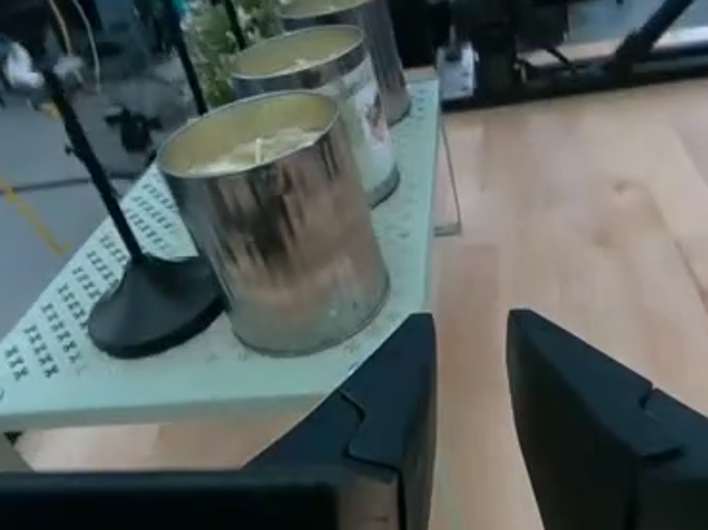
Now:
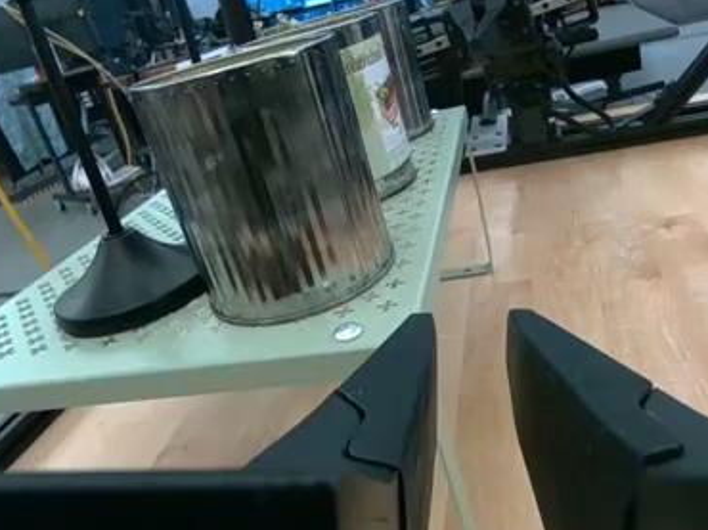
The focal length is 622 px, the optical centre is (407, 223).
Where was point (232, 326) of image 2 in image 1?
[257, 355]
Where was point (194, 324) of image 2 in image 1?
[221, 349]
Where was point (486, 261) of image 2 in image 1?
[455, 220]
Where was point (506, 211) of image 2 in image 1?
[473, 164]
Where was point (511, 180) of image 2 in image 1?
[477, 126]
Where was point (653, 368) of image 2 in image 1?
[600, 337]
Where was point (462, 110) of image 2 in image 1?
[436, 85]
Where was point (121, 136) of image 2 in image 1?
[59, 29]
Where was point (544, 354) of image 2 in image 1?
on the gripper
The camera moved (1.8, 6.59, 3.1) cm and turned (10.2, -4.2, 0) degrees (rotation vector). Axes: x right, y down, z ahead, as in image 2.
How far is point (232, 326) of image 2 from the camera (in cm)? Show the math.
Same point in image 1: (257, 355)
Lens distortion: small
Corrected for the turn = (257, 355) rotated by (-10.2, 4.2, 0) degrees = (298, 474)
Disparity in y = 474 − 326 = 148 px
Pixels from centre = 474 − 223 = 251 px
Depth = (focal length × move down − pixels from centre × move ahead) / disparity = (622 × 6.59 − 251 × 3.1) / 148 = (4098.98 − 778.1) / 148 = 3320.88 / 148 = 22.4 cm
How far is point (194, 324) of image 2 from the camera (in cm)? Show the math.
Same point in image 1: (221, 349)
Lens distortion: small
Corrected for the turn = (221, 349) rotated by (-10.2, 4.2, 0) degrees = (261, 466)
Disparity in y = 466 − 324 = 142 px
Pixels from centre = 466 − 223 = 243 px
Depth = (focal length × move down − pixels from centre × move ahead) / disparity = (622 × 6.59 − 243 × 3.1) / 142 = (4098.98 − 753.3) / 142 = 3345.68 / 142 = 23.6 cm
